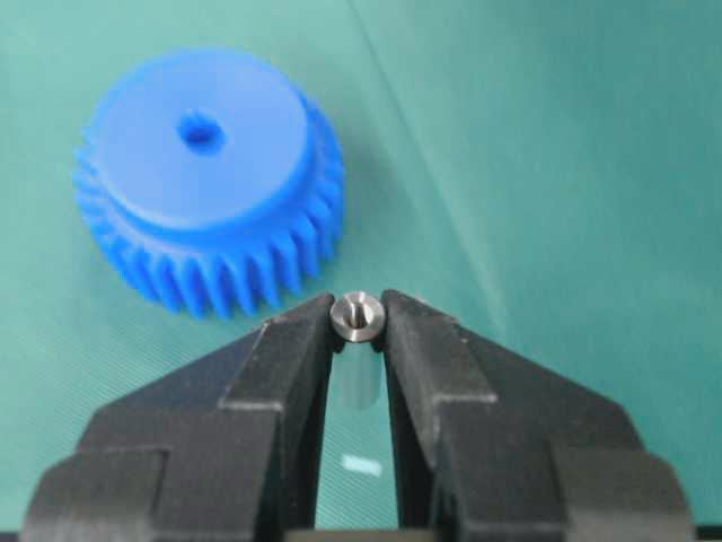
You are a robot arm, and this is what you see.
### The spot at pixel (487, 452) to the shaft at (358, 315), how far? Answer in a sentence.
My estimate is 3.0 inches.

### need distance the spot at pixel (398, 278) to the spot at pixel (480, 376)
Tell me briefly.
Straight line: 5.7 inches.

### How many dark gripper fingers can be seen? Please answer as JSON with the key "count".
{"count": 2}

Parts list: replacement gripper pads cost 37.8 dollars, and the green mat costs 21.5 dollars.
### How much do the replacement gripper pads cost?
The replacement gripper pads cost 37.8 dollars.

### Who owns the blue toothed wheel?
Can't tell from the photo.

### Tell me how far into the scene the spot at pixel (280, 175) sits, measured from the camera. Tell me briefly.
About 7.9 inches from the camera.

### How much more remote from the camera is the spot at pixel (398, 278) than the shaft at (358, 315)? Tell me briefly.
Approximately 3.5 inches.

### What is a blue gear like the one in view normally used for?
It meshes with other gears to pass on turning motion.

